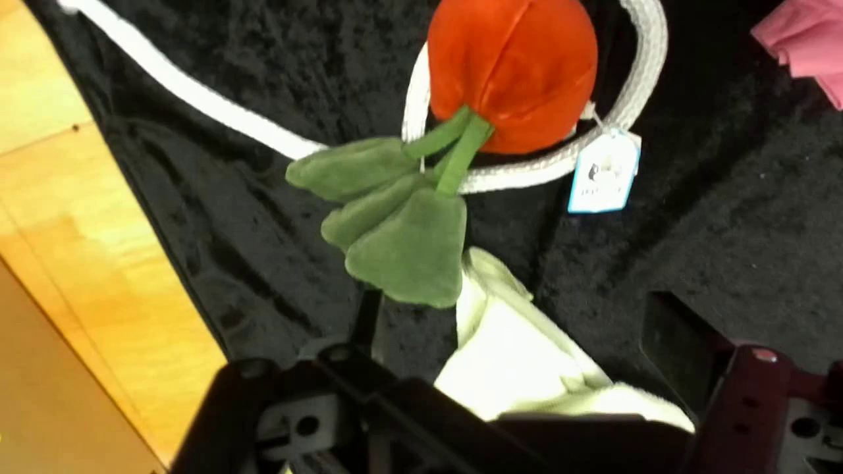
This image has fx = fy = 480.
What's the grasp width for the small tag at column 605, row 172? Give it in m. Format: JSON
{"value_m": 0.033}
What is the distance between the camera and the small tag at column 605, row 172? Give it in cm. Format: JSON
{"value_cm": 26.9}
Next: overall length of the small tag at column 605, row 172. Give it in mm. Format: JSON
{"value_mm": 50}
